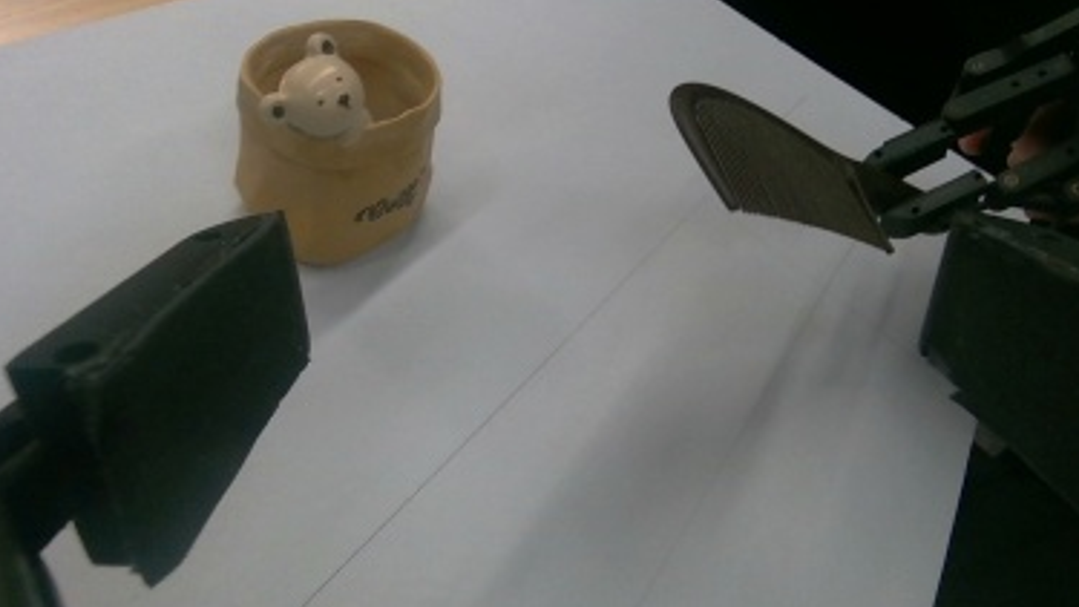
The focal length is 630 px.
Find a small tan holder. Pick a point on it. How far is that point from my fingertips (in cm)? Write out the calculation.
Where the fingertips would meet: pixel (603, 263), depth ≈ 10.8 cm
Small tan holder: pixel (349, 185), depth ≈ 24.8 cm
Forward = object depth - fingertip depth = 24.8 - 10.8 = 14.0 cm
Right of the fingertips ≈ -9.5 cm
Down from the fingertips ≈ -3.7 cm
Total distance = √(forward² + right² + down²) = √(14.0² + (-9.5)² + (-3.7)²) = 17.3 cm
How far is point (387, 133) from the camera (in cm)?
24.1
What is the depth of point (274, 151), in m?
0.237
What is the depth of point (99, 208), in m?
0.268
